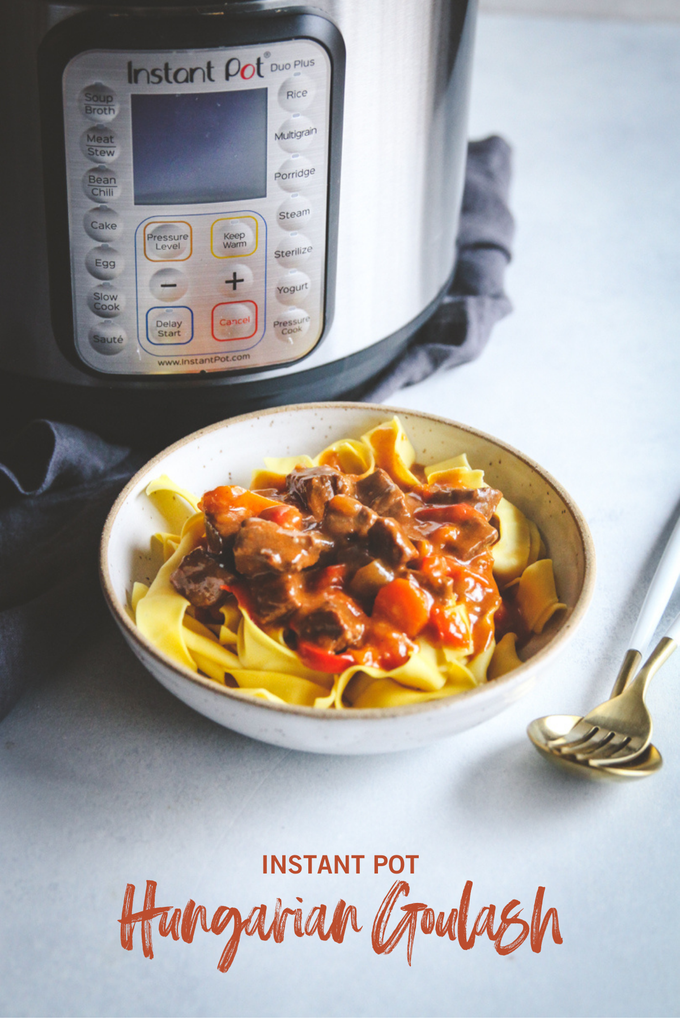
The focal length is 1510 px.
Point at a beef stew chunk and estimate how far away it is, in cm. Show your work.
Pixel: (275, 548)
Endpoints: (233, 548), (330, 547)
Apparent size = √((330 − 233)² + (548 − 547)²) = 97 px
True size ≈ 4.0 cm
Distance from the camera = focal length × true size ÷ apparent size = 1510 × 4.0 ÷ 97 = 62.3 cm
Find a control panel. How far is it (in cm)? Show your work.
Pixel: (197, 207)
Endpoints: (185, 372), (209, 51)
Apparent size = √((209 − 185)² + (372 − 51)²) = 322 px
True size ≈ 14.4 cm
Distance from the camera = focal length × true size ÷ apparent size = 1510 × 14.4 ÷ 322 = 67.5 cm
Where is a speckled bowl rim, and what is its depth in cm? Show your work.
Pixel: (372, 710)
Endpoints: (99, 568), (593, 588)
Apparent size = √((593 − 99)² + (588 − 568)²) = 494 px
True size ≈ 19.4 cm
Distance from the camera = focal length × true size ÷ apparent size = 1510 × 19.4 ÷ 494 = 59.3 cm
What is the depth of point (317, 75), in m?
0.66
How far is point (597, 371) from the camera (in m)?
0.89
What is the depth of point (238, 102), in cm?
64.8
